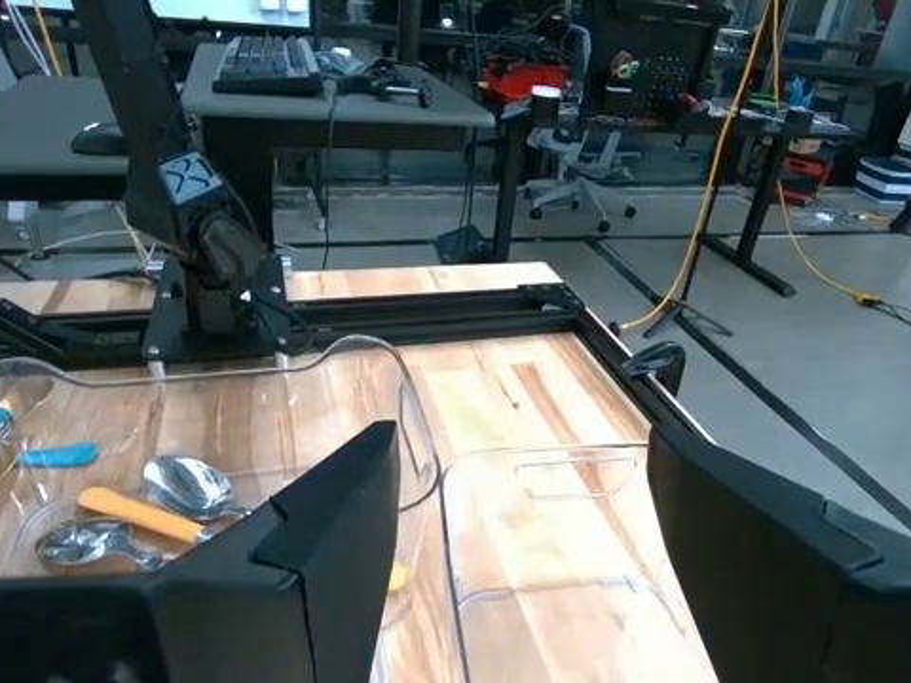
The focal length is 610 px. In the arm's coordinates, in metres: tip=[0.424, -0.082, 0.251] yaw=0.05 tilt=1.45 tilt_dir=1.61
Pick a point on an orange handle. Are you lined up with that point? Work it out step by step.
Orange handle: pixel (101, 499)
Going straight down, the gripper lands: below the image
Error right in the image ≈ -0.238 m
Error up in the image ≈ 0.212 m
Image right, in the arm's axes = (cos(yaw), sin(yaw)) = (cos(0.05), sin(0.05)) = (0.999, 0.050)
Image up, in the arm's axes = (-sin(yaw), cos(yaw)) = (-0.050, 0.999)
Move = error right × image right + error up × image up = -0.238 × (0.999, 0.050) + 0.212 × (-0.050, 0.999) = (-0.248, 0.200) m
New position = tip + move = (0.424, -0.082) + (-0.248, 0.200) = (0.176, 0.118) m
Distance to move = √((-0.248)² + 0.200²) = 0.319 m
Lined up (within 0.02 m)? 0.319 ≥ 0.02, so no
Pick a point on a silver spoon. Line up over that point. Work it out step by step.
Silver spoon: pixel (190, 486)
Going straight down, the gripper lands: below the image
Error right in the image ≈ -0.188 m
Error up in the image ≈ 0.231 m
Image right, in the arm's axes = (cos(yaw), sin(yaw)) = (cos(0.05), sin(0.05)) = (0.999, 0.050)
Image up, in the arm's axes = (-sin(yaw), cos(yaw)) = (-0.050, 0.999)
Move = error right × image right + error up × image up = -0.188 × (0.999, 0.050) + 0.231 × (-0.050, 0.999) = (-0.199, 0.221) m
New position = tip + move = (0.424, -0.082) + (-0.199, 0.221) = (0.225, 0.139) m
Distance to move = √((-0.199)² + 0.221²) = 0.297 m
Already lined up (within 0.02 m)? 0.297 ≥ 0.02, so no
